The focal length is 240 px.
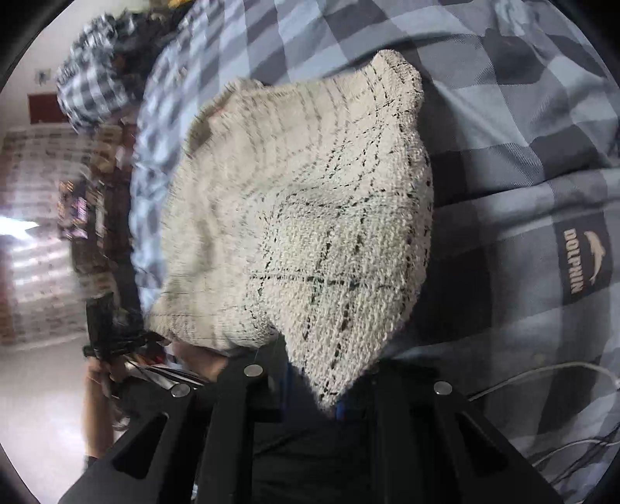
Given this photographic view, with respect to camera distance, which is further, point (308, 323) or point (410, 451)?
point (308, 323)

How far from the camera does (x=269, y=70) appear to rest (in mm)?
184

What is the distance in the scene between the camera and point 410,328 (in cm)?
15.2

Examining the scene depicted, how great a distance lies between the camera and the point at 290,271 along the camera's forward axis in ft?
0.326

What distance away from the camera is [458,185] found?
124 millimetres

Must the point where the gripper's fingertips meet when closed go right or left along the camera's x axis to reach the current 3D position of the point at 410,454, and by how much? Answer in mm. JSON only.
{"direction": "right", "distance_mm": 23}

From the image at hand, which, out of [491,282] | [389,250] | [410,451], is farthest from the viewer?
[491,282]

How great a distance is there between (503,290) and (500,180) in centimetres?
6.9

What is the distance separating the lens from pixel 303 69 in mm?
165

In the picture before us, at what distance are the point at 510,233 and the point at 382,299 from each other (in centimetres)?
10.8

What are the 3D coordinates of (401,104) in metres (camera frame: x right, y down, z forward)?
(0.047, -0.086, 0.101)

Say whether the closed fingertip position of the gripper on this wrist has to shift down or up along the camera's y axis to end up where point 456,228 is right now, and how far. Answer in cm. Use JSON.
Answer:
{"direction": "up", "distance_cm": 5.9}

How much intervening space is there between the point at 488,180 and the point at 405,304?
106 mm

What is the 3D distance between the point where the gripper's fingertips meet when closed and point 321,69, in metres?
0.209

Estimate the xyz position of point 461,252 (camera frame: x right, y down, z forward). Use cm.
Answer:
(9.3, -0.8, 12.9)

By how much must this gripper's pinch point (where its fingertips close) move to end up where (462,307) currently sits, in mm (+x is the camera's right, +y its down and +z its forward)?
(96, -9, 3)

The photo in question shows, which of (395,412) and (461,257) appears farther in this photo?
(461,257)

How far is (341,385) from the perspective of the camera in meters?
0.078

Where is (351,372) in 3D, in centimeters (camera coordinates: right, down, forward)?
(1.4, 3.8, 7.8)

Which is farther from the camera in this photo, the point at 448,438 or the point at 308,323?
the point at 308,323

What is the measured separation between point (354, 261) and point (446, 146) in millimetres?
109

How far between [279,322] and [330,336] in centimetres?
2.5

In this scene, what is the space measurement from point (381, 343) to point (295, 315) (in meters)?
0.035

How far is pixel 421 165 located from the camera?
0.283 ft

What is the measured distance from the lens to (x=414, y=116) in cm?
9.7

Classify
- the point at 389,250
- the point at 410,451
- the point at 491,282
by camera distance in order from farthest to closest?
the point at 491,282, the point at 389,250, the point at 410,451

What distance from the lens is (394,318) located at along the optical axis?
7.6 centimetres
